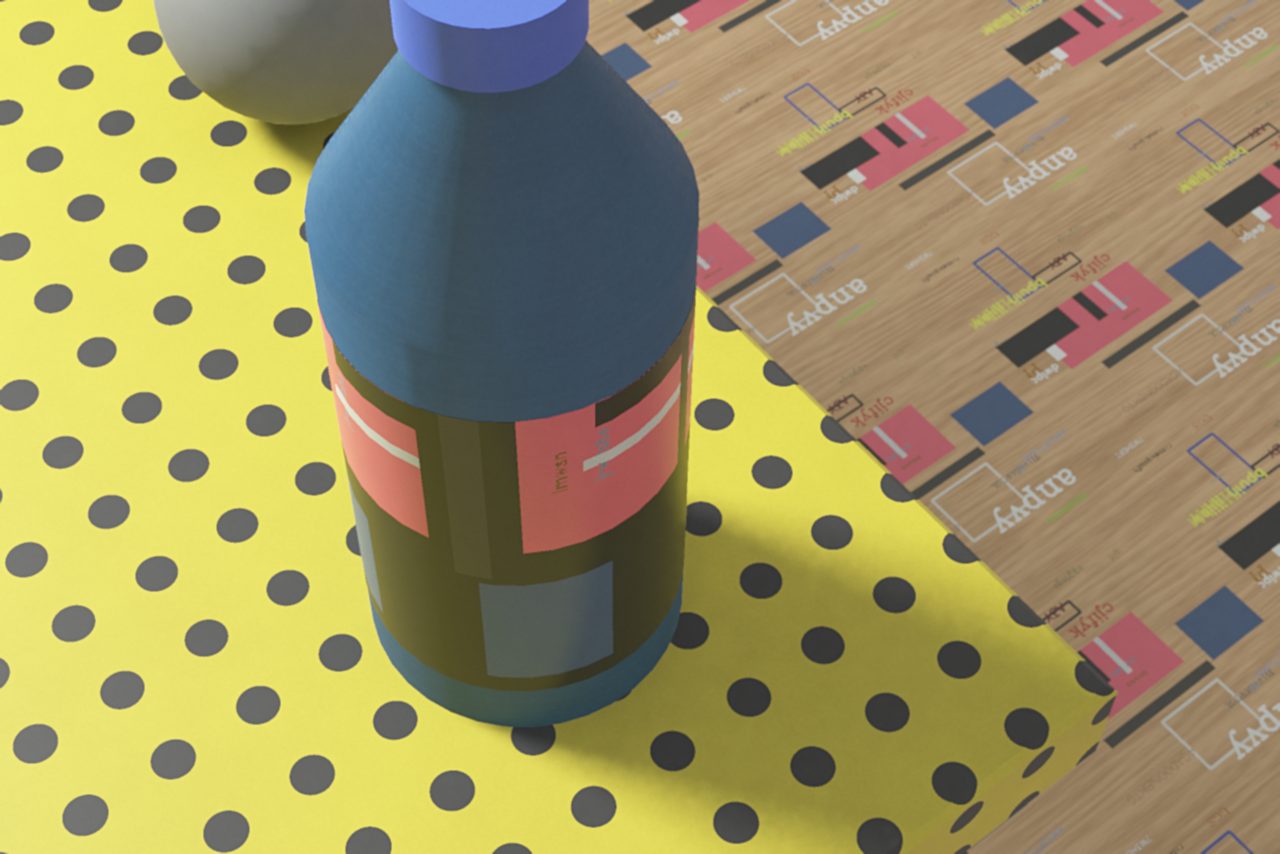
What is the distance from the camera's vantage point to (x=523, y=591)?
0.405 m

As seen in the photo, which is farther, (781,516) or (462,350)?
(781,516)

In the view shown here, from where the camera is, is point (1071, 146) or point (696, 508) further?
point (1071, 146)

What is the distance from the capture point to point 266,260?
52.1cm

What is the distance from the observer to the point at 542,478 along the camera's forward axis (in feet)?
1.236

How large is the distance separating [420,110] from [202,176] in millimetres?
214

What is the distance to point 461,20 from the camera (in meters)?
0.317

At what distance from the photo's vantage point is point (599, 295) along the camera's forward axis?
1.144 ft

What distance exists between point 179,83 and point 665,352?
23.2cm

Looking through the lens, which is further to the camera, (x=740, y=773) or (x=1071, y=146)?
(x=1071, y=146)

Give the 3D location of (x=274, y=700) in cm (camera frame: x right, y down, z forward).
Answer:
(-7.5, 5.6, 45.1)

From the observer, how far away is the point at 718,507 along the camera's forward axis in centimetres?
48.0

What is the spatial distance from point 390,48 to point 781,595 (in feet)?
0.534

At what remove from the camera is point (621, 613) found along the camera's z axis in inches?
16.72

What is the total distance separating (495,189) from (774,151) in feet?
4.187

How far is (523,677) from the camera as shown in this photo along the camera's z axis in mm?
431

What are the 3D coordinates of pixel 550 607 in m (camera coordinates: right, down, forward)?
(-0.017, 0.034, 0.411)
